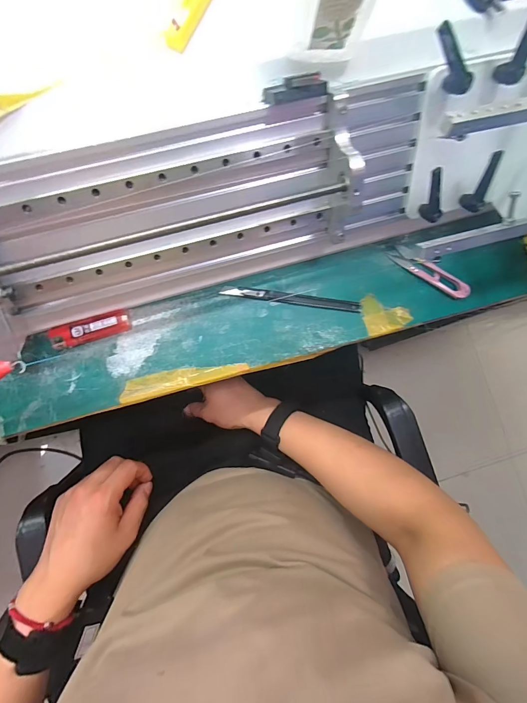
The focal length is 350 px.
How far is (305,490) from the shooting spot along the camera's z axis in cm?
43.2

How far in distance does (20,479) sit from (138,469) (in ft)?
2.71

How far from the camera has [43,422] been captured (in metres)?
0.35

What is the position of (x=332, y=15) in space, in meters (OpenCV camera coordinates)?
(0.044, -0.215, 0.224)

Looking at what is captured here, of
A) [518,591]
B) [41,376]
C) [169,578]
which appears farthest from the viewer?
[41,376]

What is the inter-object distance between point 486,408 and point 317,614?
116.8 centimetres

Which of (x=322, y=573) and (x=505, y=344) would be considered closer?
(x=322, y=573)

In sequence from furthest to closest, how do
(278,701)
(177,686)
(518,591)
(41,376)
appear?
1. (41,376)
2. (518,591)
3. (177,686)
4. (278,701)

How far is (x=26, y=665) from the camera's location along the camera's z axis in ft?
1.04

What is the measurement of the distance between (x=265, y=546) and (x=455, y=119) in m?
0.36

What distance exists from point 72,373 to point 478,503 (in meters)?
1.38

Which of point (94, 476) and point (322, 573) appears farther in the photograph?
point (94, 476)

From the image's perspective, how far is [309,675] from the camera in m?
0.19

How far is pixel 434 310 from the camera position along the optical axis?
1.279 ft

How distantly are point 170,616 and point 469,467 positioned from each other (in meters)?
1.27

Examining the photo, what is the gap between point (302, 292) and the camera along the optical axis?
37.9 cm

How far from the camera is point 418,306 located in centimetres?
38.8

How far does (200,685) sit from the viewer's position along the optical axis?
0.662 feet

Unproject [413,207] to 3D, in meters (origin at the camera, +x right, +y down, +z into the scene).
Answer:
(0.146, -0.139, 0.338)

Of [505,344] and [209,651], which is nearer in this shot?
[209,651]

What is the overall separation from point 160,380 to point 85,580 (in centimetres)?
21.7

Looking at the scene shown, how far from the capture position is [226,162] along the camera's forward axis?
0.885 ft

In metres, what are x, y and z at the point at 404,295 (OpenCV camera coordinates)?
(0.157, -0.062, 0.386)
